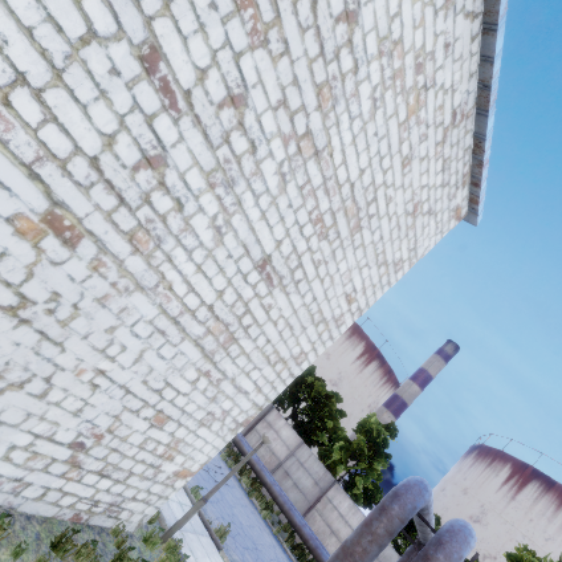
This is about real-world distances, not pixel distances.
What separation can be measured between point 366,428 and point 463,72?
24.6 m

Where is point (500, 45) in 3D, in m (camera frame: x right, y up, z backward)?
(4.02, 4.34, -7.63)

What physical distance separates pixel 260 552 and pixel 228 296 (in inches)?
549

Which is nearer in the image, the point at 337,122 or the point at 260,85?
the point at 260,85

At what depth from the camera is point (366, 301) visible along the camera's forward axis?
34.2 ft

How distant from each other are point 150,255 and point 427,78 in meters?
5.57

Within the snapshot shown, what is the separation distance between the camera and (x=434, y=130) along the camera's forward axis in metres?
8.21

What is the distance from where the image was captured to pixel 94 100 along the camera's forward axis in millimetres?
4052

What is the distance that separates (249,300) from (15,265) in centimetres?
381

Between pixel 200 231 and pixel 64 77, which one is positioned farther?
pixel 200 231

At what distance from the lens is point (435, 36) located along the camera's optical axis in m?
6.73

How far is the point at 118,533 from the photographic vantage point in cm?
862

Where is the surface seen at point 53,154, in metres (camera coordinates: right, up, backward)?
(-2.29, 1.29, -4.10)

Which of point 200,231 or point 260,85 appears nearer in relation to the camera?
point 260,85

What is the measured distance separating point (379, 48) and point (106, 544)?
32.2ft

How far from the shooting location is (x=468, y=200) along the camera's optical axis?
11.0 meters

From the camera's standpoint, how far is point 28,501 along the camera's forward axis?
672cm

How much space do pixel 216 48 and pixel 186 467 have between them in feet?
26.7

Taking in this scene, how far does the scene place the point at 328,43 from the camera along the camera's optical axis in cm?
546

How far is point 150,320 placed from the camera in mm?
6215

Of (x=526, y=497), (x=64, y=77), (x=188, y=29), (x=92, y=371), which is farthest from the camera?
(x=526, y=497)

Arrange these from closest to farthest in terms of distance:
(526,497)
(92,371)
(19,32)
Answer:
(19,32) < (92,371) < (526,497)

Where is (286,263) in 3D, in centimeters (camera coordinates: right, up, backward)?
(9, 35, -756)
